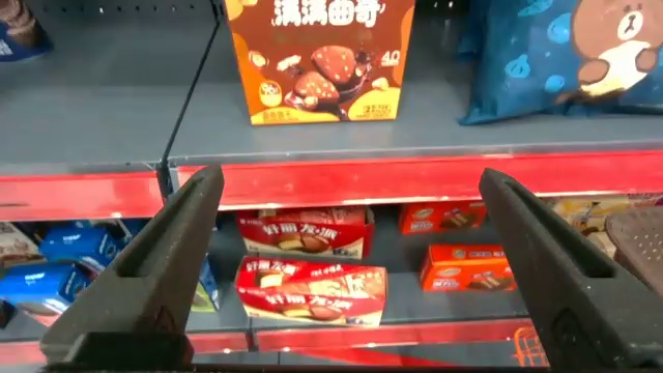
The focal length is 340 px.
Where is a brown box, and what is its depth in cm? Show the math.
Location: (322, 57)
Endpoints: (237, 62), (404, 62)
Apparent size = 404 − 237 = 167 px
Real size ≈ 13.4 cm
Distance from the camera = focal length × real size / apparent size = 340 × 13.4 / 167 = 27.3 cm
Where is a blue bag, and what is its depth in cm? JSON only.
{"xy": [565, 57], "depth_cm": 26.9}
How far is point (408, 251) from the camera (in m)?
0.697
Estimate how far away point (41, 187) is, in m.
0.292
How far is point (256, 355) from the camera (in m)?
0.655
